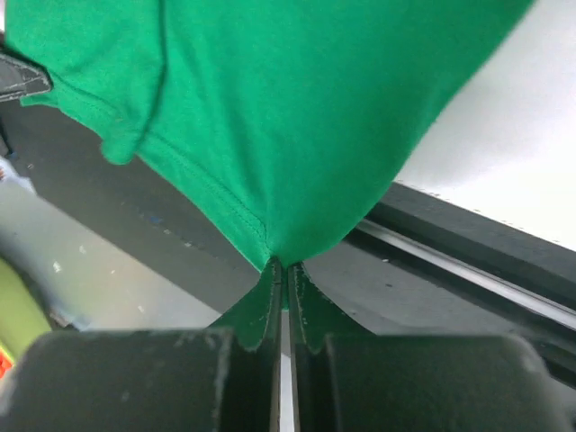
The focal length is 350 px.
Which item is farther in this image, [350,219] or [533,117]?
[350,219]

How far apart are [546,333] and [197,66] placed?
0.618ft

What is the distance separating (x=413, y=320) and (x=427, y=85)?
11.8 centimetres

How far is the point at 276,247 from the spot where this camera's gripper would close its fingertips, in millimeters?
7

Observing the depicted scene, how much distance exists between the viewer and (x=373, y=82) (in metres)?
0.122

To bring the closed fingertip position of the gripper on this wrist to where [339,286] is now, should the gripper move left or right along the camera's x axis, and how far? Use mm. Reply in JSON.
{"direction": "right", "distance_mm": 29}

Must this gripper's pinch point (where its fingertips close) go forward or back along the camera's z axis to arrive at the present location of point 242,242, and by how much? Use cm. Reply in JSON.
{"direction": "forward", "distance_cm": 2.9}

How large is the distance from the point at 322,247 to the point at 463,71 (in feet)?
0.276

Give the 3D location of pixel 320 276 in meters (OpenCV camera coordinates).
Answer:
(0.018, 0.032, 0.197)

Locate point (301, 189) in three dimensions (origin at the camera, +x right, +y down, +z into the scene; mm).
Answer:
(5, -13, 152)

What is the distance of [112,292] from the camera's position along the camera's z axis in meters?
0.400

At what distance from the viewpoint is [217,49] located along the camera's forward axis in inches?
5.62

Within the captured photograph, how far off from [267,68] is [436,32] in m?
0.061

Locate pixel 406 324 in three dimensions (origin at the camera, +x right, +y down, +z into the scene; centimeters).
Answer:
(6.1, 5.5, 18.4)

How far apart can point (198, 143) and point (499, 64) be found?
13.0 cm

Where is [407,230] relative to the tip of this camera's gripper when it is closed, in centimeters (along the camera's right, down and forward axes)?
(5.4, -1.2, 0.8)

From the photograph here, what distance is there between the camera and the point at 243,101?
15.0 centimetres

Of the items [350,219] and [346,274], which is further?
[346,274]

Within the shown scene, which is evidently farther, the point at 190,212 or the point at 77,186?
the point at 77,186

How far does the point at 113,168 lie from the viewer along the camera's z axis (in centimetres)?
24.5

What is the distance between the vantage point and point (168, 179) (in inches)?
7.84

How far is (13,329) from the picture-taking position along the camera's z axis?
0.564 meters

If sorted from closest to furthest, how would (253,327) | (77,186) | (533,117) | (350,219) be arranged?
(253,327)
(533,117)
(350,219)
(77,186)

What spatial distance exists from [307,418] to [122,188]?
9.25 inches

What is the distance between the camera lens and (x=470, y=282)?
155mm

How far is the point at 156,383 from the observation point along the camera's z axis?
0.102ft

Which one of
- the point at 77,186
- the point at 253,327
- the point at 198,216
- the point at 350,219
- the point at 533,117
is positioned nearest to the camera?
the point at 253,327
